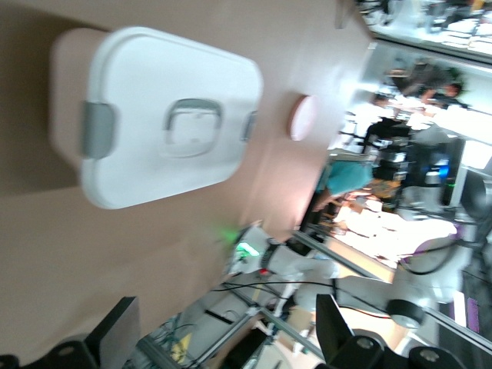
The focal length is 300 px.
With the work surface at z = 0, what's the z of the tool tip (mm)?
roughly 406 mm
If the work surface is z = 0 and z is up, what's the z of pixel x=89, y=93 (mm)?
roughly 147 mm
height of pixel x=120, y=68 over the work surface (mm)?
roughly 155 mm
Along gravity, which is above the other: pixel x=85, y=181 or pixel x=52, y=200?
pixel x=85, y=181
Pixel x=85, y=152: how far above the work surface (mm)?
roughly 153 mm
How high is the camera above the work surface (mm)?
roughly 459 mm
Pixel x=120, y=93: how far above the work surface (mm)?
roughly 155 mm
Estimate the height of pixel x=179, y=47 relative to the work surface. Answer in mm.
roughly 155 mm
